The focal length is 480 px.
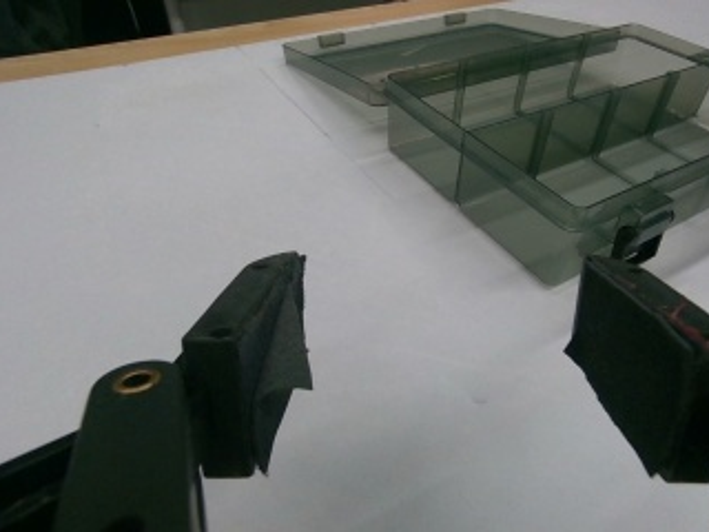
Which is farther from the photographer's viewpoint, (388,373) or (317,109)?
(317,109)

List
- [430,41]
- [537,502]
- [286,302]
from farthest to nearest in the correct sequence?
[430,41] → [537,502] → [286,302]

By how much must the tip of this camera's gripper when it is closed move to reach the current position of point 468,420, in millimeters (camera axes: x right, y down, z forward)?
(17, 42, 36)

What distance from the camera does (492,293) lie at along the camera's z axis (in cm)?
18.8

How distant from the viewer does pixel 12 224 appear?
8.64 inches

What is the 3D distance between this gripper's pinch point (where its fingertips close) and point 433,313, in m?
0.071

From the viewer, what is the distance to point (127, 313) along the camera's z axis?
0.596ft

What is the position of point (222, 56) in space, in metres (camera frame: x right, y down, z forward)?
(-0.097, -0.156, 0.364)

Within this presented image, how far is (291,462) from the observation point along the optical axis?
139 mm

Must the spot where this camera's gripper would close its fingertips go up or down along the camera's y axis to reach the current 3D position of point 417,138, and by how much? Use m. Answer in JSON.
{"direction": "up", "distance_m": 0.069}

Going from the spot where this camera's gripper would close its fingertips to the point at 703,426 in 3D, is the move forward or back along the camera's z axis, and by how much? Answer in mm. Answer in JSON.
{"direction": "back", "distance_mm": 47}

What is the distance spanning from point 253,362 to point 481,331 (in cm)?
11.6

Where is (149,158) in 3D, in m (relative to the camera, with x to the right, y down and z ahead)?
(-0.107, -0.056, 0.260)

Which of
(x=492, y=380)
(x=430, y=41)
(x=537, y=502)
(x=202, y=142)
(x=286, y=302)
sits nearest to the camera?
(x=286, y=302)

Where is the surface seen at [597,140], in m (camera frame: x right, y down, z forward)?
(0.132, -0.068, 0.251)

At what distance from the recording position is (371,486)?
0.437 ft

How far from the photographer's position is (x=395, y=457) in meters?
0.139

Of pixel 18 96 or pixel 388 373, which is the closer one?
pixel 388 373

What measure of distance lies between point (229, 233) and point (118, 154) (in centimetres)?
9.7

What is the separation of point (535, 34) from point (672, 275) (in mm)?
304

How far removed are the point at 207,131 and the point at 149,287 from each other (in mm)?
123

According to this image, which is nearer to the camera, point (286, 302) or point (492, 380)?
point (286, 302)

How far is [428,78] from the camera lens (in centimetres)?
25.0

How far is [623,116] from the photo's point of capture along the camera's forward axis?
0.249m

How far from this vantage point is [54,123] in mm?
287

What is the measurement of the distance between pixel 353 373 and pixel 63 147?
21.3 cm
